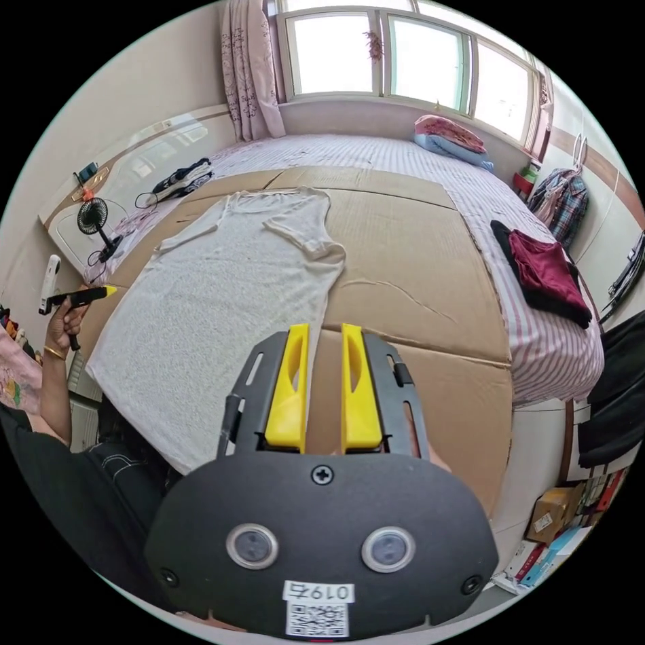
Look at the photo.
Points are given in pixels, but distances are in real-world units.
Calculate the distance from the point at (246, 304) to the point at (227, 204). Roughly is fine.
Approximately 64 centimeters.
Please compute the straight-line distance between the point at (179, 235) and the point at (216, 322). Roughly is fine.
Approximately 56 centimeters.
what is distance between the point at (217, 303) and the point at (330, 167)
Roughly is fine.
Approximately 105 centimeters.
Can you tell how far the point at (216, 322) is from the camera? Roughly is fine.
Approximately 40 centimeters.
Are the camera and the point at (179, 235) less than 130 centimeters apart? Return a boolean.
True
